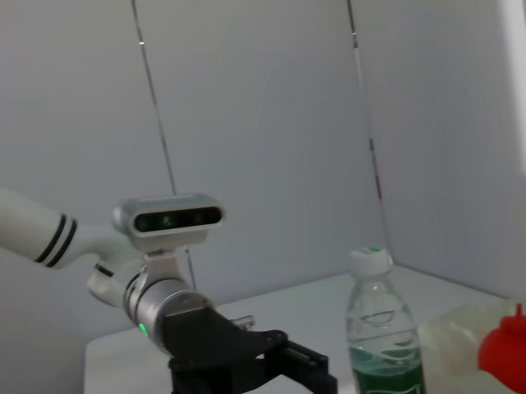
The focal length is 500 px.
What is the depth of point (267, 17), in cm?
92.6
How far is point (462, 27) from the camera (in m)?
0.728
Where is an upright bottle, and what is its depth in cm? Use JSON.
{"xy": [382, 336], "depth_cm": 40.7}
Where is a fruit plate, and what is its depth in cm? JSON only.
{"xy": [452, 336], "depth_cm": 53.9}
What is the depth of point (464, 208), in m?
0.810
